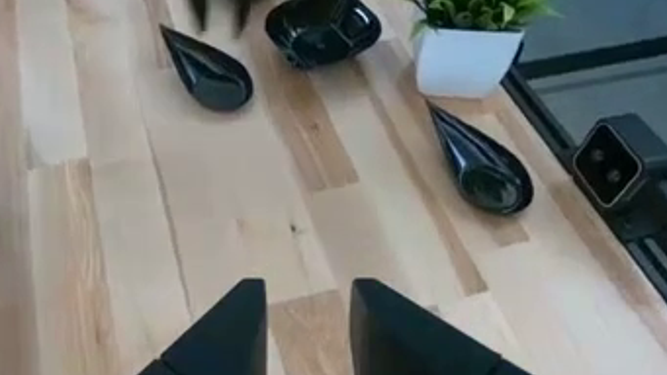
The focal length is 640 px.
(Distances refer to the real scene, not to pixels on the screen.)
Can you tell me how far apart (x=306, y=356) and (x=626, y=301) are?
19.4cm

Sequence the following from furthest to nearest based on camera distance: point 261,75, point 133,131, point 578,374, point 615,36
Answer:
point 615,36
point 261,75
point 133,131
point 578,374

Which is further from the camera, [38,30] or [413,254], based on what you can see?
[38,30]

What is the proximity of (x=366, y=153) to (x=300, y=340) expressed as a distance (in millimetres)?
151

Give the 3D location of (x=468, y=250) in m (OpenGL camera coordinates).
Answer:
(0.082, -0.040, -0.407)

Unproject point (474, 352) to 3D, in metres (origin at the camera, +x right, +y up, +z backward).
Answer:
(0.017, -0.020, -0.079)

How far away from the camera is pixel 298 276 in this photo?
383mm

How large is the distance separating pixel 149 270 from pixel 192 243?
0.032m

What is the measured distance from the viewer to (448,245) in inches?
16.05

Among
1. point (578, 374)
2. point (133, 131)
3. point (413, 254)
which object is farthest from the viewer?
point (133, 131)

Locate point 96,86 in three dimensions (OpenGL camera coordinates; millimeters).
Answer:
(-182, 77, -470)

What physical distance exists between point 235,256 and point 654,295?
0.824 feet

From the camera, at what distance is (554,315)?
384 millimetres

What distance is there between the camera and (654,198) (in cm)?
40.2

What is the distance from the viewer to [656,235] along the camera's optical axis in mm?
413

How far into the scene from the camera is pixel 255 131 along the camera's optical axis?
45.4 cm

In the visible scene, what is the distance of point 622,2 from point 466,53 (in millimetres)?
1779

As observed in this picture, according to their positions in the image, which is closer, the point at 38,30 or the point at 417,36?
the point at 417,36

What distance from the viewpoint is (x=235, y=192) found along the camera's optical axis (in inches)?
16.49

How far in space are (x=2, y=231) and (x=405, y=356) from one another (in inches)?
14.65

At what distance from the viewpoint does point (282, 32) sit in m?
0.493

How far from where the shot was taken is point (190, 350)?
75 mm

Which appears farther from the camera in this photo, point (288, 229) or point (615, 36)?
point (615, 36)
